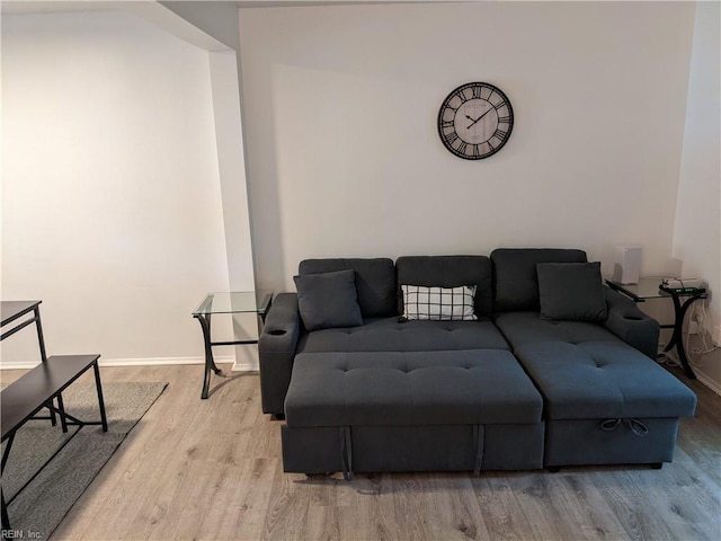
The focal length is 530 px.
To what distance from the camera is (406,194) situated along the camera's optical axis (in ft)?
12.1

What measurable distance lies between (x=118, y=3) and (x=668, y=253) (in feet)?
12.1

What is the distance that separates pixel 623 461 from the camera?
2543 mm

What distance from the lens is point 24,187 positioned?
143 inches

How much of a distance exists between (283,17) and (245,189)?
115 centimetres

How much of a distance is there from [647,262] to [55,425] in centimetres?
403

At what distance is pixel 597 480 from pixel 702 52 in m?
2.74

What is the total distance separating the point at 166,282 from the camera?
3.82 m

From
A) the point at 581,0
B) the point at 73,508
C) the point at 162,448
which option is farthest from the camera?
the point at 581,0

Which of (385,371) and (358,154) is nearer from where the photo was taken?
(385,371)

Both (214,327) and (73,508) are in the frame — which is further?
(214,327)

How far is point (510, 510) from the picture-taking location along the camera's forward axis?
2.33 m

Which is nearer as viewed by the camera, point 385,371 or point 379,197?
point 385,371

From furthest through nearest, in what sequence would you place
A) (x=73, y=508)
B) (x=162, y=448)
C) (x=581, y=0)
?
(x=581, y=0) → (x=162, y=448) → (x=73, y=508)

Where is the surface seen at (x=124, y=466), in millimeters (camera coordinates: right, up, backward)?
(-1217, -1008, -2711)

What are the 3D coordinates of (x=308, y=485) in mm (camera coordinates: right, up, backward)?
(-252, -1031, -2525)

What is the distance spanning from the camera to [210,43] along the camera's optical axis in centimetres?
310

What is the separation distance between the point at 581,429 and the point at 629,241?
5.86ft

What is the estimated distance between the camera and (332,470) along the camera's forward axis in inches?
99.5

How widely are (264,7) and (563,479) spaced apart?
326cm

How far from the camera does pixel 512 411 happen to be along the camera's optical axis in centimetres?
244

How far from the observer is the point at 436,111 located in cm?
355

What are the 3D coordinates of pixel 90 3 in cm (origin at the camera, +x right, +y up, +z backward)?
(-161, 159, -314)
